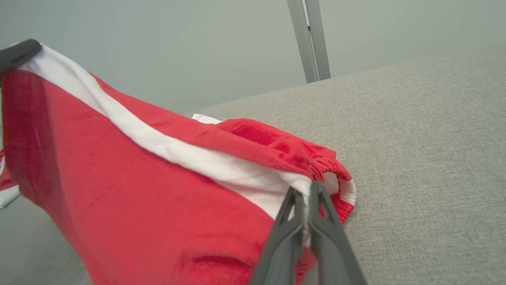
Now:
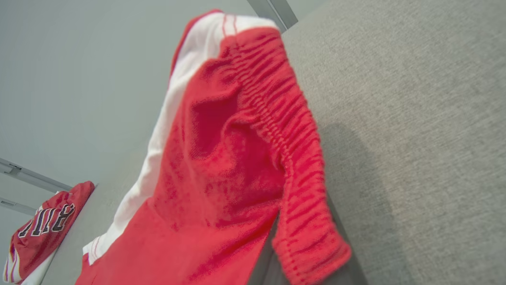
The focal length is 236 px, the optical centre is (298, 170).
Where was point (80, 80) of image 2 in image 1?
[127, 45]
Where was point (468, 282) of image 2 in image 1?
[420, 256]
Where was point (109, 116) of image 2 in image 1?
[134, 84]
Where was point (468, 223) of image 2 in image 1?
[428, 226]
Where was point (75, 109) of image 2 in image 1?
[107, 66]
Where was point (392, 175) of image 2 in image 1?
[387, 189]
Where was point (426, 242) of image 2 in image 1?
[400, 230]
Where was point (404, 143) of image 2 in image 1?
[400, 174]
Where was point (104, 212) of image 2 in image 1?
hidden
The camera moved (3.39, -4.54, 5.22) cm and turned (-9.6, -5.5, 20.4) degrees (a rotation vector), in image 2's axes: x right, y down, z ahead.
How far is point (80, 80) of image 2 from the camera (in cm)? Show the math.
Match in image 1: (127, 45)
Lens distortion: too large to triangulate
Depth by eye ~ 59.9 cm
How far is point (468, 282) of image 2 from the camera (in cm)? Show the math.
Match in image 1: (420, 256)
Lens distortion: small
Corrected for the turn = (420, 256) rotated by (9.6, 5.5, -20.4) degrees = (462, 166)
Parallax in y = 166 - 282 = -116 px
Pixels from centre = 166 - 170 = -4 px
Depth = (focal length * move down - pixels from centre * move ahead) / parallax = (236 * (-4.54) - (-4) * 5.22) / (-116) = (-1071.44 - (-20.88)) / (-116) = -1050.56 / (-116) = 9.1 cm
